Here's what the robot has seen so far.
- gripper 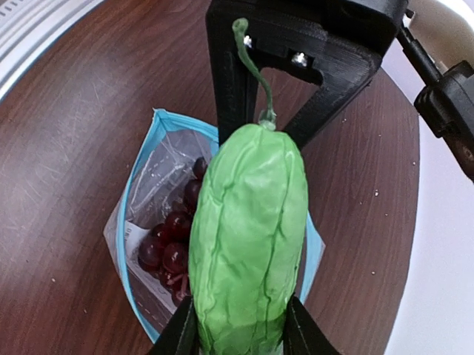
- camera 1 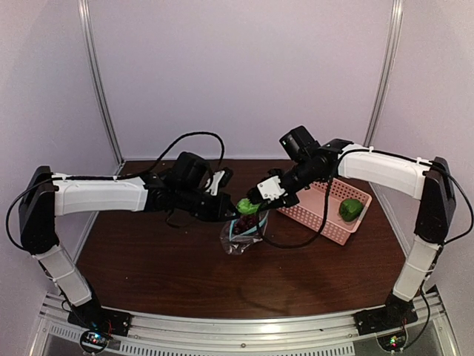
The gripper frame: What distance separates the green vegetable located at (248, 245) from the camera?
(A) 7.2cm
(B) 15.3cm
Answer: (A) 7.2cm
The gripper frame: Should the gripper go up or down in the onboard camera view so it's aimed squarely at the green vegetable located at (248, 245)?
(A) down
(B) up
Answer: (B) up
